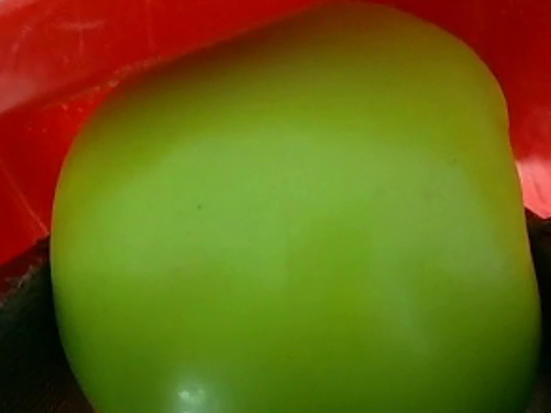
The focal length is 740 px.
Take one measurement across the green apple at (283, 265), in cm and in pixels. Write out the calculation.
Actual size ≈ 6.5 cm
Edges: (56, 304), (525, 225)
Size in pixels = √((525 - 56)² + (304 - 225)²) = 476 px
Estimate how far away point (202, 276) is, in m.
0.093
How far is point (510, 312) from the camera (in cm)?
9.1
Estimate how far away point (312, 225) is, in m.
0.092
